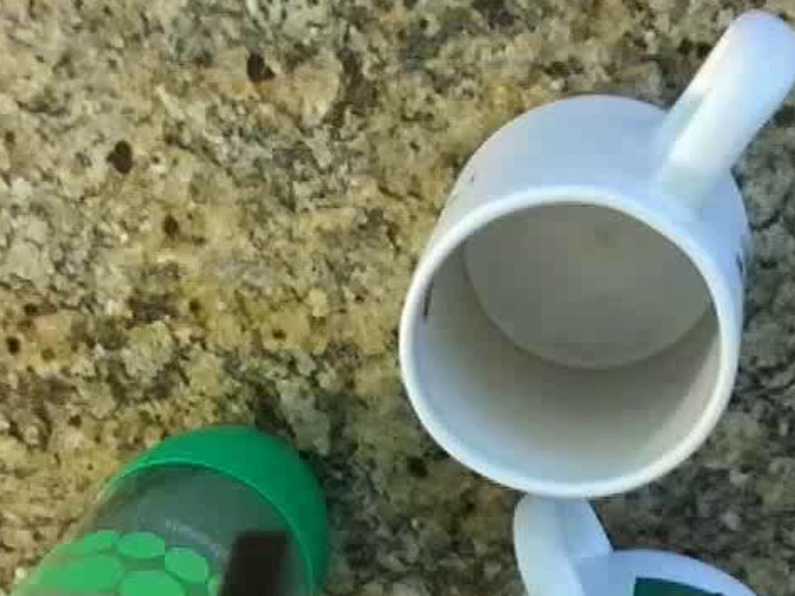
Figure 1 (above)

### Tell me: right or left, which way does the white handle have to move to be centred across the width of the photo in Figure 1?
Left.

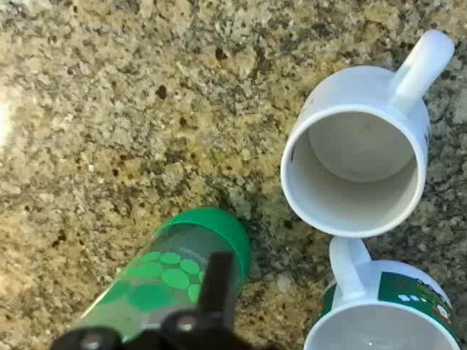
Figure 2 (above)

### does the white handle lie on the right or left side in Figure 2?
Right.

